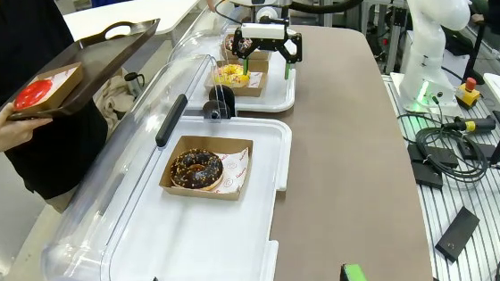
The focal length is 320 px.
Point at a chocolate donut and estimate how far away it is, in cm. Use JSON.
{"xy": [197, 169], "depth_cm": 56.1}
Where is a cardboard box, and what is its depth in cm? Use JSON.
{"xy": [220, 145], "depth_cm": 60.5}
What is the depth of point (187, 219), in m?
0.522
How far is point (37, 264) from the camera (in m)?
1.481
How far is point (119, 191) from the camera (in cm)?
33.5
